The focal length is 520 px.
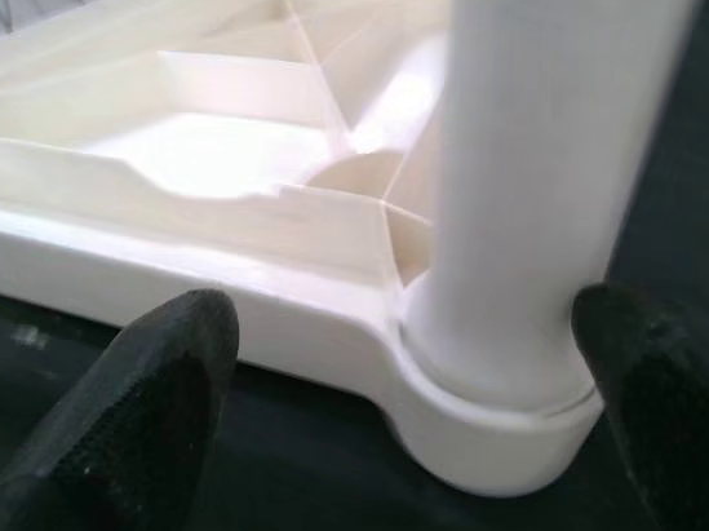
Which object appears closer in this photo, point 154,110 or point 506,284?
point 506,284

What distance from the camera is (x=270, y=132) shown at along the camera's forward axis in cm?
27.0

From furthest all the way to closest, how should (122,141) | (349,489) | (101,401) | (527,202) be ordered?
1. (122,141)
2. (349,489)
3. (527,202)
4. (101,401)

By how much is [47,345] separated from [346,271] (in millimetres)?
117

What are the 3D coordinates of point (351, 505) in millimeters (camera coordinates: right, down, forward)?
(0, 63, 140)

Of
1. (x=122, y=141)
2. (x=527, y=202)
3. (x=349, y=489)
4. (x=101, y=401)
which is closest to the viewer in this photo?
(x=101, y=401)

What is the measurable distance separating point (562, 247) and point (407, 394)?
54 millimetres

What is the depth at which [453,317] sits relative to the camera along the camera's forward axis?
0.107 meters

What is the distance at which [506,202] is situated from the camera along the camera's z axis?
9.0 centimetres

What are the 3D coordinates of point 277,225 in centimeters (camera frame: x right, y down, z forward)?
(-2.1, -1.1, 14.6)

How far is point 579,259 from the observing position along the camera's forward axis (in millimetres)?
94

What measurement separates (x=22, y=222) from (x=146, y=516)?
14.9 centimetres

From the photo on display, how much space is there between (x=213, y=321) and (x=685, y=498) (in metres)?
0.070

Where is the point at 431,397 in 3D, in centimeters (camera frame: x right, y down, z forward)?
(1.8, 3.0, 11.9)

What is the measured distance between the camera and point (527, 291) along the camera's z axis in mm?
97

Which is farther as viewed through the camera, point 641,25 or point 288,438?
point 288,438

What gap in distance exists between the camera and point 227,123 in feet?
0.919

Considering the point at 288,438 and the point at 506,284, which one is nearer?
the point at 506,284

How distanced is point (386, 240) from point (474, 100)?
0.183 feet

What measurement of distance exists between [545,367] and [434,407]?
26 mm

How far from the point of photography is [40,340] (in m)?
0.189

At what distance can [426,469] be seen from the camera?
0.467 feet

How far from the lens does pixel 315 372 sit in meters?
0.153
